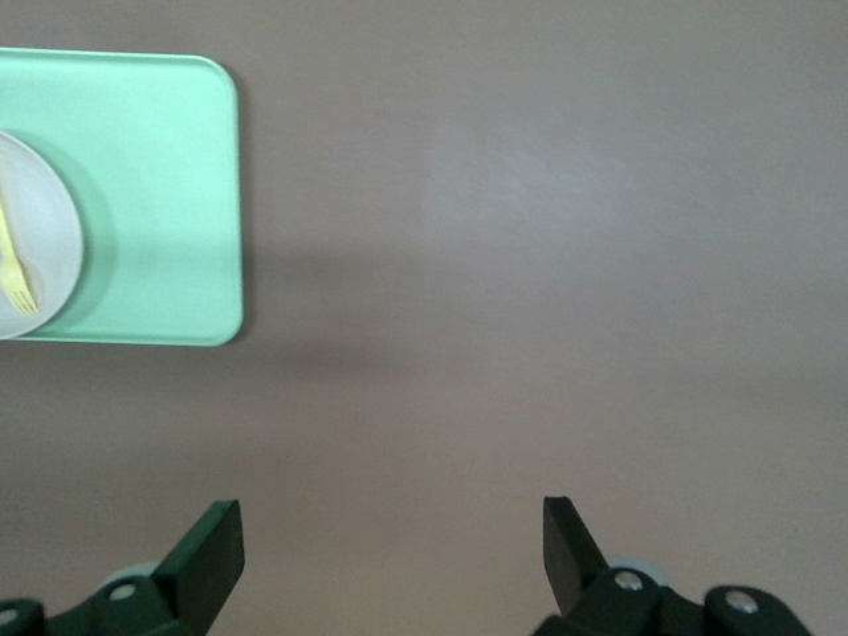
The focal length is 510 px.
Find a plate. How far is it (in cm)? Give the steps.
Pixel: (47, 239)
Opposite edges: (41, 158), (41, 325)
Size in pixels = 325 − 158 = 167 px
Actual size ≈ 15.6 cm
Depth = focal length × actual size / size in pixels = 510 × 15.6 / 167 = 47.6 cm
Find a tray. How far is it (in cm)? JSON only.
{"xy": [159, 199], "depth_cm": 48.3}
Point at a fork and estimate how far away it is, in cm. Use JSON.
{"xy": [17, 264], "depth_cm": 48.5}
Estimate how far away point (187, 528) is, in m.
0.551
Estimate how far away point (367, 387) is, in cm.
52.1
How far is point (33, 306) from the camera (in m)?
0.490
